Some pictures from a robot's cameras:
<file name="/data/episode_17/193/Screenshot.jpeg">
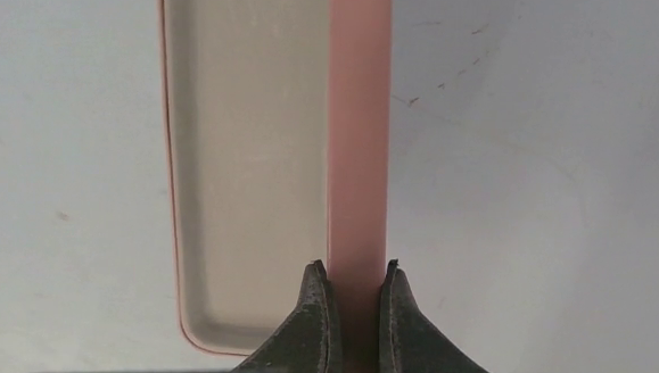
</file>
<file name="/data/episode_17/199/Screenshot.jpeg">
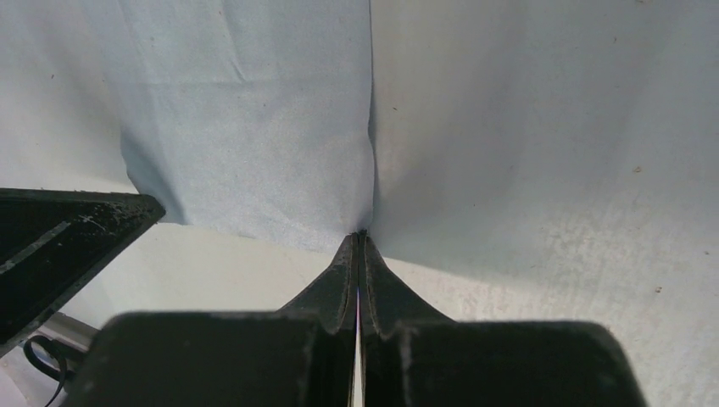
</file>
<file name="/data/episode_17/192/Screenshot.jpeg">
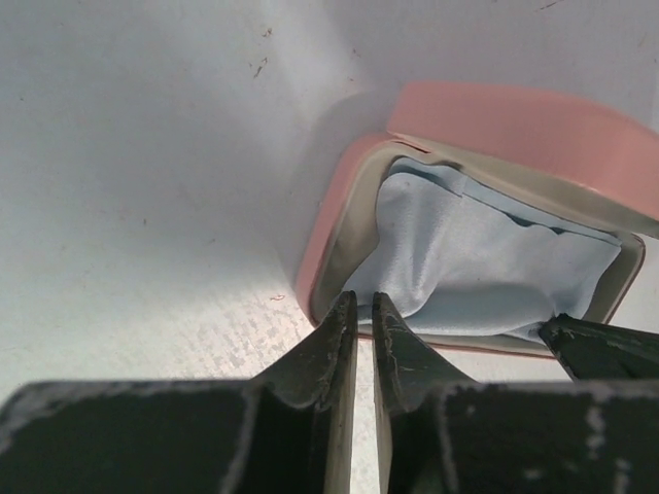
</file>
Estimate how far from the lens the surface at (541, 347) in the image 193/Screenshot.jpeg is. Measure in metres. Relative to the camera, the surface at (541, 347) in the image 193/Screenshot.jpeg sits at a depth of 0.307 meters.
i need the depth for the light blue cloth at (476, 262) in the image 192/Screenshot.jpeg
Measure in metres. The depth of the light blue cloth at (476, 262) in the image 192/Screenshot.jpeg is 0.171 meters.
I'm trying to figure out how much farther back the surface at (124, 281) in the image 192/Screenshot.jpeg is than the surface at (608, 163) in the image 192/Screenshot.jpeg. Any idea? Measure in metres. Along the viewing axis, the surface at (124, 281) in the image 192/Screenshot.jpeg lies beyond the surface at (608, 163) in the image 192/Screenshot.jpeg by 0.063 meters.
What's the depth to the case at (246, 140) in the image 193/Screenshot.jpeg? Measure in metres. The case at (246, 140) in the image 193/Screenshot.jpeg appears at a camera distance of 0.198 meters.
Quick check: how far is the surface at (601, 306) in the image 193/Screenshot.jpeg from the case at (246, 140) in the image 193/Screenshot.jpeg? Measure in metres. Straight-line distance, the surface at (601, 306) in the image 193/Screenshot.jpeg to the case at (246, 140) in the image 193/Screenshot.jpeg: 0.262 meters.
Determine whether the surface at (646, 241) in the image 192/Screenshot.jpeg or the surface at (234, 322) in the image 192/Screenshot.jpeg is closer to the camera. Between the surface at (234, 322) in the image 192/Screenshot.jpeg and the surface at (646, 241) in the image 192/Screenshot.jpeg, the nearer to the camera turns out to be the surface at (234, 322) in the image 192/Screenshot.jpeg.
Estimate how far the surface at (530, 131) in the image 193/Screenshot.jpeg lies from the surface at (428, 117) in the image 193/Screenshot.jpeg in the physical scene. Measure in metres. Measured in 3D, the distance from the surface at (428, 117) in the image 193/Screenshot.jpeg to the surface at (530, 131) in the image 193/Screenshot.jpeg is 0.068 meters.
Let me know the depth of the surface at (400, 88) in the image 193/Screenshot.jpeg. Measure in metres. From where the picture was taken, the surface at (400, 88) in the image 193/Screenshot.jpeg is about 0.300 meters away.
